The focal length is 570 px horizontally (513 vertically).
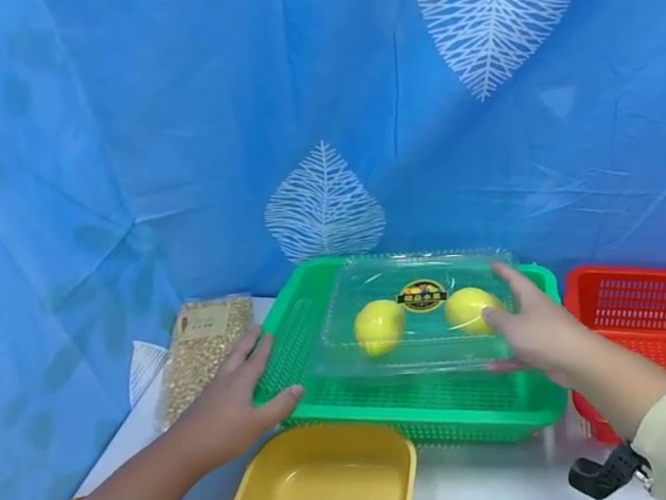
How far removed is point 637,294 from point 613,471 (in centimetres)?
37.0

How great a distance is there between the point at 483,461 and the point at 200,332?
39.7cm

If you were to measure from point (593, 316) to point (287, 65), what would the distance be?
534 millimetres

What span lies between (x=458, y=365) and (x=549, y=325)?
139mm

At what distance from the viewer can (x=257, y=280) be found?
88.0 centimetres

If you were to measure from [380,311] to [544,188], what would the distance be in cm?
28.2

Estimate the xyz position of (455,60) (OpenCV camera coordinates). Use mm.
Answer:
(127, -228, 596)

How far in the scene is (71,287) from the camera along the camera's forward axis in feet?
2.18

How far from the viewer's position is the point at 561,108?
25.07 inches

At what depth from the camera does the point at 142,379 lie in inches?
31.47

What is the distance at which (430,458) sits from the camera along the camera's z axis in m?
0.64

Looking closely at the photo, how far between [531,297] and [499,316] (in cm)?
3.9

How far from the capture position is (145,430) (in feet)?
2.45

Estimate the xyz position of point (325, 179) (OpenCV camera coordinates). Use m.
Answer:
(-0.009, -0.102, 0.763)

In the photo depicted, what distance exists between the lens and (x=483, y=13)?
55.9cm

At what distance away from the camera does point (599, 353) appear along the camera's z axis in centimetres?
43.5

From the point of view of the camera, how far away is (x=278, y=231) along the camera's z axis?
0.83m

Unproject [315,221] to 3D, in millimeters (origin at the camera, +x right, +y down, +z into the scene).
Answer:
(-22, -43, 798)
